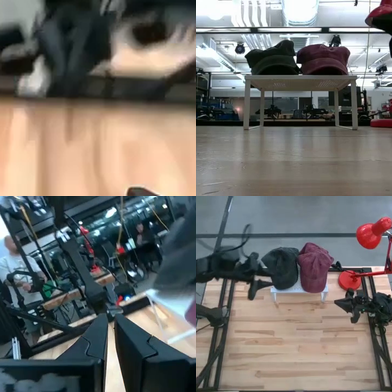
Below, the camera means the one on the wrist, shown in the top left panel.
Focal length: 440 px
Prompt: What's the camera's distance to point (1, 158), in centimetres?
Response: Approximately 65.2 cm.

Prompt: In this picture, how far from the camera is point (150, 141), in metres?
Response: Approximately 0.731 m.

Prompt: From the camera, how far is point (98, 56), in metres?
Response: Approximately 0.460 m.

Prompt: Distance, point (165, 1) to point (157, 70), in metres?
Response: Approximately 0.216 m.

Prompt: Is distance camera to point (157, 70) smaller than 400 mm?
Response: No.

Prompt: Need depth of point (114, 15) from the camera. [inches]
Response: Approximately 18.3 in.

